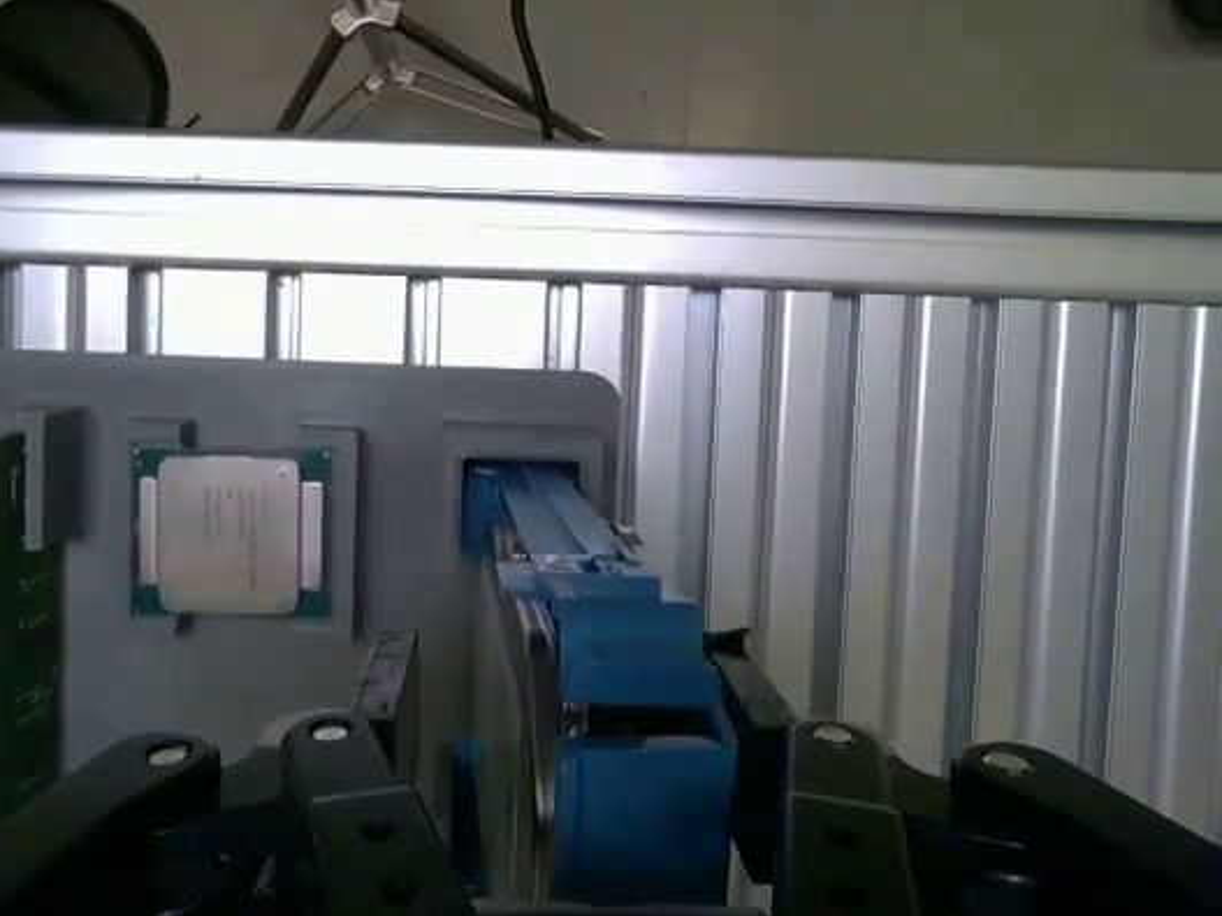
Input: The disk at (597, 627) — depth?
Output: The depth is 11.9 cm.
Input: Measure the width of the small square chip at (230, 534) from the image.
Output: Maybe 5.0 cm.
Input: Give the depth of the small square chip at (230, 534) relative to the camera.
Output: It's about 23.9 cm away.
